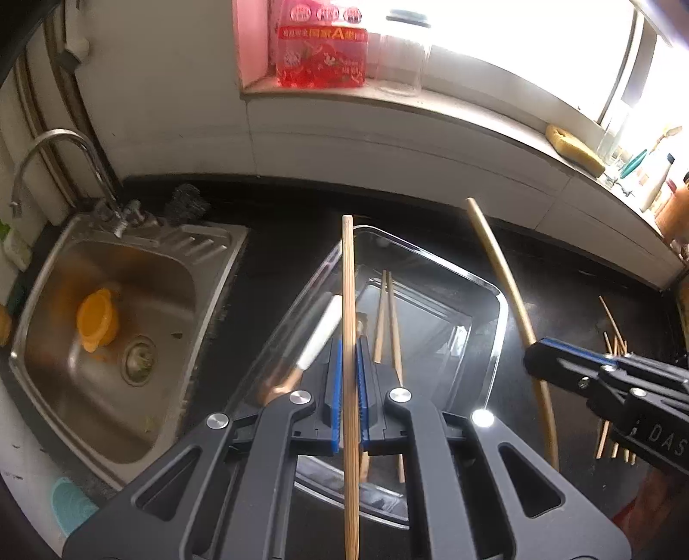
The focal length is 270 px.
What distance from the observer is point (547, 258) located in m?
0.38

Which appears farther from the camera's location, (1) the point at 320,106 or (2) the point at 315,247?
(2) the point at 315,247

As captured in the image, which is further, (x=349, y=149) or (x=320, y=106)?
(x=349, y=149)

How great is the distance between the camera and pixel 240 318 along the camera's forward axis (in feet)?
0.95

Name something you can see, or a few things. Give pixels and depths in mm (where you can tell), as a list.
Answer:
- steel sink (129, 276): 412 mm
- bright window ledge (431, 108)
- white-handled spoon (317, 340): 268 mm
- clear plastic tray (495, 328)

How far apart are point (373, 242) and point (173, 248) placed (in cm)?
28.6

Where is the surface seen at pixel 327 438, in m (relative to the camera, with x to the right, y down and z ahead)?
(-0.005, 0.046, 0.069)

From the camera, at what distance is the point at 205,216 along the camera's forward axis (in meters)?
0.36

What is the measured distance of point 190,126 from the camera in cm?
28.5

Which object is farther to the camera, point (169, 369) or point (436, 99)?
point (169, 369)

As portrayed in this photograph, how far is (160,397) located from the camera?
0.38m

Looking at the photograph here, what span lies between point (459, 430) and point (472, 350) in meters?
0.24

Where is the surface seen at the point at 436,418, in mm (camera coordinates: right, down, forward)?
(28, 41, 69)

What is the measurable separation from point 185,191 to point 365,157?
258mm

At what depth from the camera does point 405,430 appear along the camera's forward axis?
7.0cm

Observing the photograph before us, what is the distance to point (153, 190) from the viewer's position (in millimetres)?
359

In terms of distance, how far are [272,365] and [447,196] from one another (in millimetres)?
317

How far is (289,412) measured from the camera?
0.07 m
